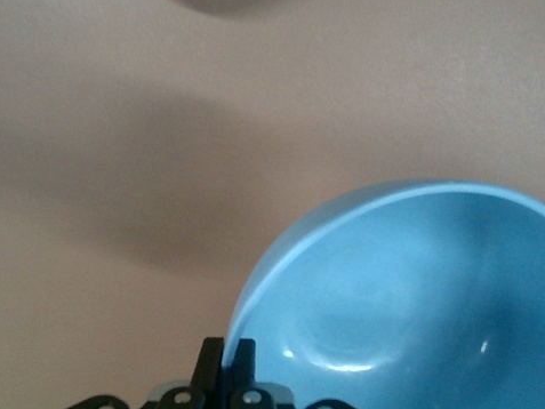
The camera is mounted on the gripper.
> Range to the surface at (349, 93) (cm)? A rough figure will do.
Depth: 33 cm.
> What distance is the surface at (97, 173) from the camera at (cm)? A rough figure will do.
The camera is 34 cm from the surface at (97, 173).
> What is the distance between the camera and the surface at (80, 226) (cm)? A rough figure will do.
35 cm.
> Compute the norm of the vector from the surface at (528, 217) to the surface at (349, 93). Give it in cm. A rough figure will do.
approx 20 cm
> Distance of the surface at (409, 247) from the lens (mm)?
About 183 mm.
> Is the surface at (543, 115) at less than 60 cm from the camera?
yes
